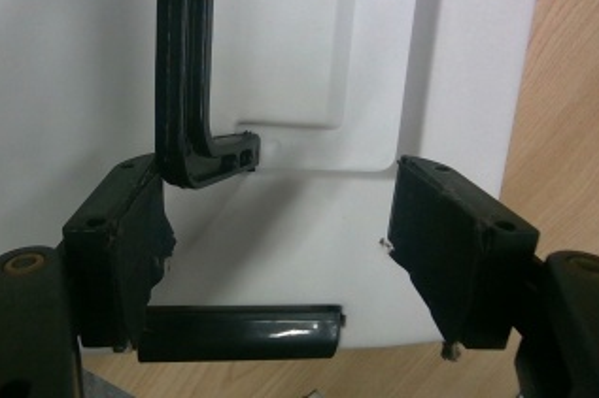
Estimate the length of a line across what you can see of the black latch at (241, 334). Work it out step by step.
Physical size ≈ 1.8 cm
Edges: (241, 307), (242, 360)
Size in pixels = √((242 − 241)² + (360 − 307)²) = 53 px
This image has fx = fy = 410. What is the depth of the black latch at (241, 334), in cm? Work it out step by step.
Depth = focal length × physical size ÷ size in pixels = 410 × 1.8 ÷ 53 = 13.9 cm
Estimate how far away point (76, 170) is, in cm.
13.0
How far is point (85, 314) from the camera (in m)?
0.072
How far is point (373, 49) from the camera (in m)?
0.133
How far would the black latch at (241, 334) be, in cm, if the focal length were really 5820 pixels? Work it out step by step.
Depth = focal length × physical size ÷ size in pixels = 5820 × 1.8 ÷ 53 = 197.7 cm
